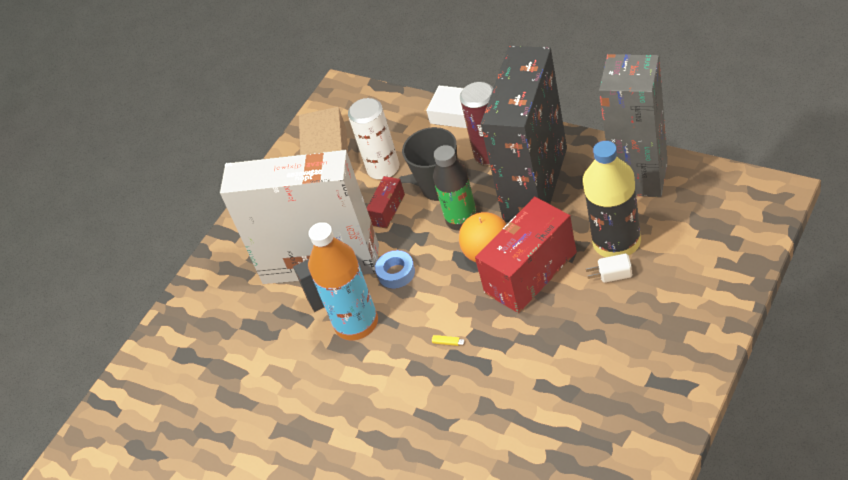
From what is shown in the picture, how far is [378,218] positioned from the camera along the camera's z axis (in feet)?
6.415

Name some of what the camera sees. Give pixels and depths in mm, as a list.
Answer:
- box [636, 118]: 1787 mm

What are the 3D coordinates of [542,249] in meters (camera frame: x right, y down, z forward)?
(0.164, 0.013, 1.787)

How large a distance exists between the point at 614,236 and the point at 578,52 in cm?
139.3

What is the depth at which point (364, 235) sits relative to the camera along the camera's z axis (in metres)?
1.858

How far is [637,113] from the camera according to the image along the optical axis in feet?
5.838

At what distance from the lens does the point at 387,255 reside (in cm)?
190.9

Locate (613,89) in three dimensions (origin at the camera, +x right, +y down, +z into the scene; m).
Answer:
(0.257, -0.204, 1.757)

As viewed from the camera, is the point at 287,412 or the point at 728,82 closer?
the point at 287,412

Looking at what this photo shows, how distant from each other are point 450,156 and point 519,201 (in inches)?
4.98

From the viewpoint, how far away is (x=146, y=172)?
315.0 cm

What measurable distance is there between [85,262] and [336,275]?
1422mm

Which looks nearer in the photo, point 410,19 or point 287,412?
point 287,412

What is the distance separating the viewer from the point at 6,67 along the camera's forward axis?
11.592 feet

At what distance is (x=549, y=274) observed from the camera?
6.015ft

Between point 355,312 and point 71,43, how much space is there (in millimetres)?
2053

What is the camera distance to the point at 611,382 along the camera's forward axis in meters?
1.714

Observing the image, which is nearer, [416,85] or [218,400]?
[218,400]
